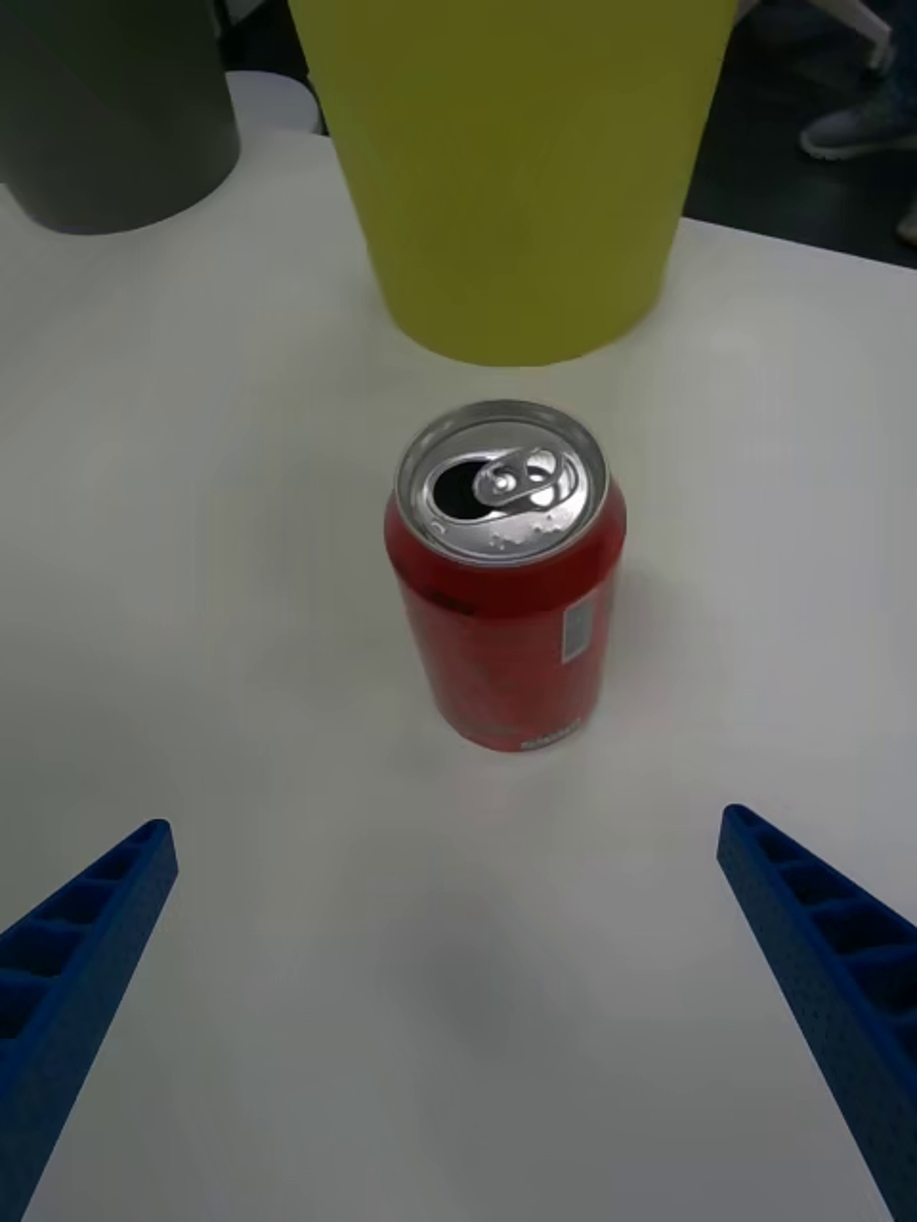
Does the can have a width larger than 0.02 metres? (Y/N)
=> Y
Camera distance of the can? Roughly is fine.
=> The camera is separated from the can by 0.18 metres.
